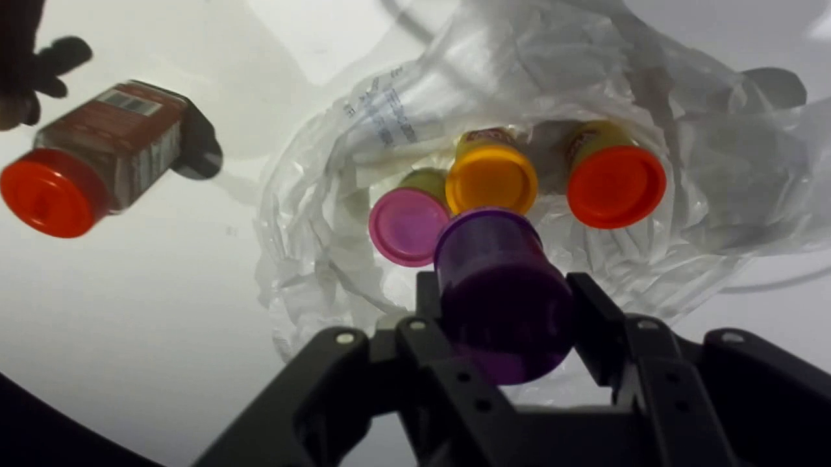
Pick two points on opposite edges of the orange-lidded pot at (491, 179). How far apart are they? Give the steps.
Physical size ≈ 4.8 cm
Edges: (448, 174), (536, 174)
Apparent size = 536 - 448 = 88 px
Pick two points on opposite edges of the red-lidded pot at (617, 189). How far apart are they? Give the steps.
Physical size ≈ 5.0 cm
Edges: (578, 220), (638, 145)
Apparent size = √((638 - 578)² + (220 - 145)²) = 96 px
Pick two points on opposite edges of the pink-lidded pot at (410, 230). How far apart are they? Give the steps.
Physical size ≈ 6.2 cm
Edges: (390, 260), (431, 168)
Apparent size = √((431 - 390)² + (260 - 168)²) = 101 px
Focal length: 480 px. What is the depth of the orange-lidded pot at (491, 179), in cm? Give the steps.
Depth = focal length × physical size / apparent size = 480 × 4.8 / 88 = 26.2 cm
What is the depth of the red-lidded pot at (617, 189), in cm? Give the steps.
Depth = focal length × physical size / apparent size = 480 × 5.0 / 96 = 25.0 cm
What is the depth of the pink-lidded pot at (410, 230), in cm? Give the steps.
Depth = focal length × physical size / apparent size = 480 × 6.2 / 101 = 29.5 cm
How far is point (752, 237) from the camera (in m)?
0.28
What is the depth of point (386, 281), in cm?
36.5
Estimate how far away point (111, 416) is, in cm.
55.5
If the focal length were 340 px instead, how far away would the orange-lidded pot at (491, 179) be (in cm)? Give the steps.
Depth = focal length × physical size / apparent size = 340 × 4.8 / 88 = 18.5 cm
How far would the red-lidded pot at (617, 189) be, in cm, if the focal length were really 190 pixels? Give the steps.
Depth = focal length × physical size / apparent size = 190 × 5.0 / 96 = 9.9 cm
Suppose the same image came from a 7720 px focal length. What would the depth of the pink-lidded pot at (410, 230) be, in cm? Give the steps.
Depth = focal length × physical size / apparent size = 7720 × 6.2 / 101 = 473.9 cm
